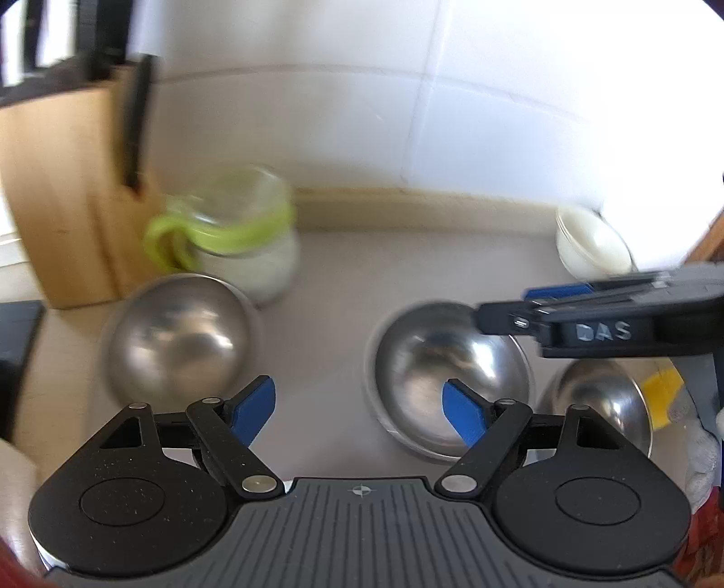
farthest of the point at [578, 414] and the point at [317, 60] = point at [317, 60]
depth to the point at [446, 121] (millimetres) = 269
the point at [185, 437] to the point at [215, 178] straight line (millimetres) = 203
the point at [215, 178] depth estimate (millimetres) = 223
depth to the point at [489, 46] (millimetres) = 209
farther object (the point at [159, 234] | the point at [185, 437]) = point at [159, 234]
